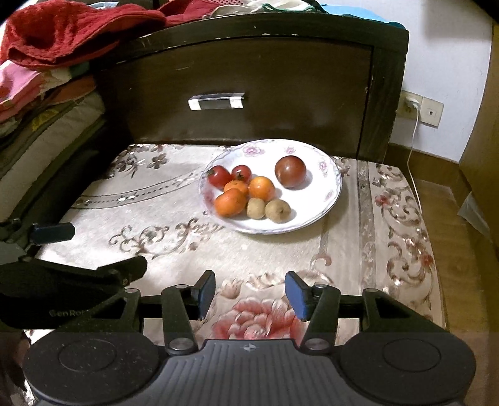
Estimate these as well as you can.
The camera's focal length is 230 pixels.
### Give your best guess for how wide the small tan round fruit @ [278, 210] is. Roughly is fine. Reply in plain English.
For the small tan round fruit @ [278, 210], the width is 1 inch.

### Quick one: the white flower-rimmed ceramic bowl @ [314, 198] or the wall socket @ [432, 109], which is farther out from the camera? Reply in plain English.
Checking the wall socket @ [432, 109] against the white flower-rimmed ceramic bowl @ [314, 198], the farther from the camera turns out to be the wall socket.

